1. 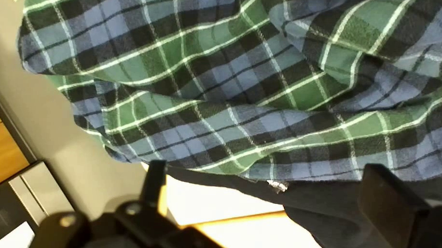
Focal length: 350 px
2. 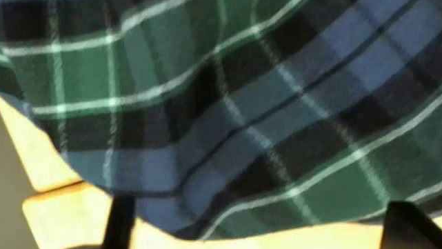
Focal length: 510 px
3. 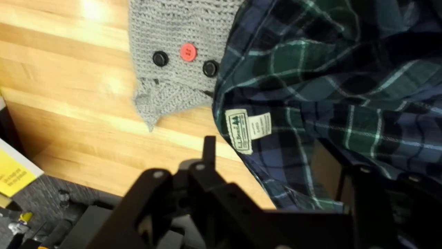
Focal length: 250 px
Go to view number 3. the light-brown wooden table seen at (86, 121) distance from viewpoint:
0.393 m
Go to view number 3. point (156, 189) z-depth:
0.103 m
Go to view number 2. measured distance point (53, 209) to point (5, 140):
1.572 m
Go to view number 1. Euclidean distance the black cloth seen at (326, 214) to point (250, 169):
0.095 m
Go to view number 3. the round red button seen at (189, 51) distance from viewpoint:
0.276 m
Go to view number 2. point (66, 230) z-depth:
0.412 m
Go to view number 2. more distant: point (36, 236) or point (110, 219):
point (36, 236)
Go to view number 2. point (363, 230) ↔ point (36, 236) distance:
0.274 m
